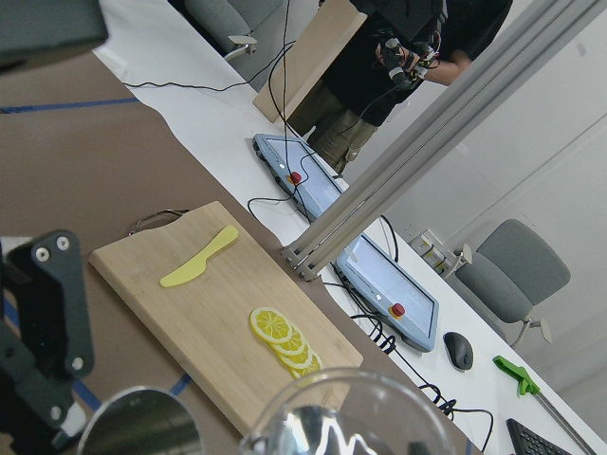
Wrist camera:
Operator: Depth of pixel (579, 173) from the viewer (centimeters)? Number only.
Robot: 224.3
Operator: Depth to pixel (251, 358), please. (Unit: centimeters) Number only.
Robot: 51.8
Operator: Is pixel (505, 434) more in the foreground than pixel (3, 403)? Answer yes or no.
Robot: No
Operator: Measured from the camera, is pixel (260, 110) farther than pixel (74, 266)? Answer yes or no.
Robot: Yes
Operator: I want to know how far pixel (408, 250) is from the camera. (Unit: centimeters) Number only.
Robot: 136.1
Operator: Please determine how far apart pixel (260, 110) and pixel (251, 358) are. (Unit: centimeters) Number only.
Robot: 96.7
